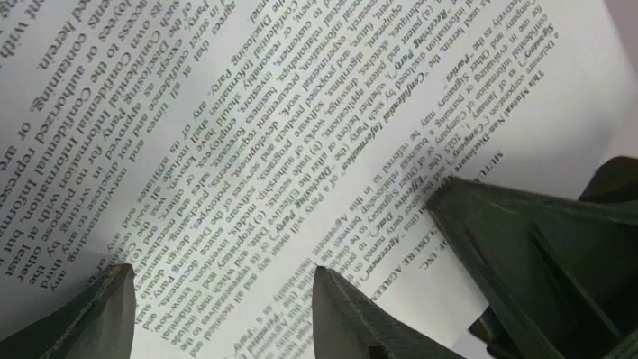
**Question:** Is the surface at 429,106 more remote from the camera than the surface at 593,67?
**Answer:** No

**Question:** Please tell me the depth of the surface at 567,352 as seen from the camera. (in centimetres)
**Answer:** 20.9 centimeters

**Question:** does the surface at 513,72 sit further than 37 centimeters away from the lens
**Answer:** No

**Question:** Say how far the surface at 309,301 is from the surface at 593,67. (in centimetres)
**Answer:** 12.9 centimeters

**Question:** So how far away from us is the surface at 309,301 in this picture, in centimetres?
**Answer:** 19.1 centimeters

